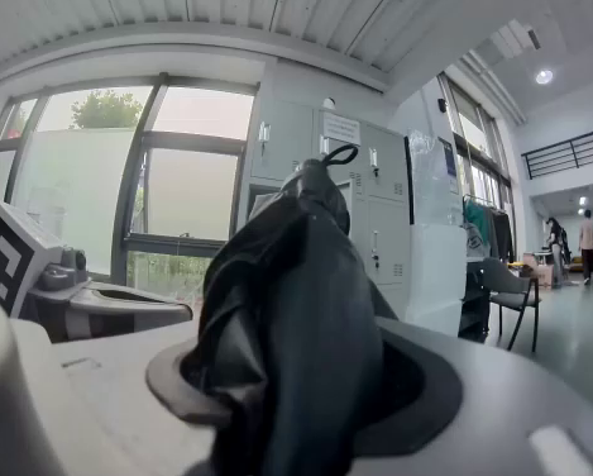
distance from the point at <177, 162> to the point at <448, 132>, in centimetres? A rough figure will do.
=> 312 cm
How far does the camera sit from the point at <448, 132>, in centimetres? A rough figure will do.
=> 186 cm
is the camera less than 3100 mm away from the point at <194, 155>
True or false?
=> true
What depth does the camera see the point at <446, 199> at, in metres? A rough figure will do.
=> 1.15 m
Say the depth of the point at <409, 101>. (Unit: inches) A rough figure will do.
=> 65 in
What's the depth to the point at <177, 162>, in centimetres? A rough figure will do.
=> 136 cm
